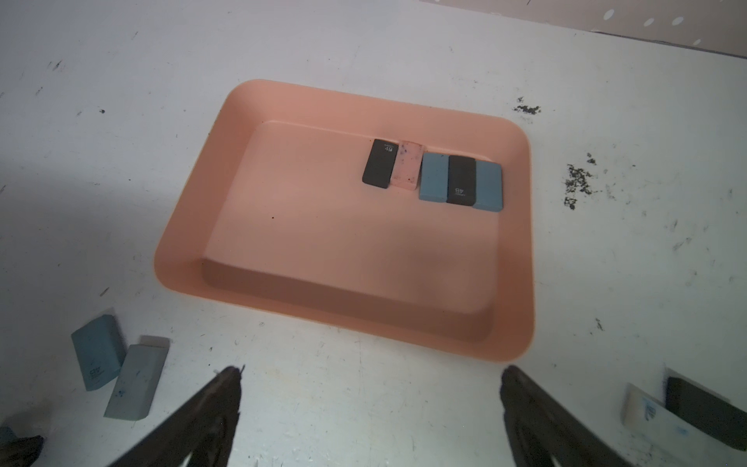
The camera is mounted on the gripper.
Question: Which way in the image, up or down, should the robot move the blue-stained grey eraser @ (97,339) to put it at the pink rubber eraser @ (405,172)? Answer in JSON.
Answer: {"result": "up"}

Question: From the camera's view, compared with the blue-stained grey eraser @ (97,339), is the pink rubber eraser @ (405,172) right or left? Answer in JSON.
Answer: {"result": "right"}

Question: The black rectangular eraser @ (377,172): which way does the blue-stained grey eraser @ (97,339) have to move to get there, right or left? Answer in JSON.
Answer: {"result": "right"}

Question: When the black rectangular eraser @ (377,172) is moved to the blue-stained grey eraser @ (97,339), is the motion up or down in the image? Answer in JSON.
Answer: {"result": "down"}

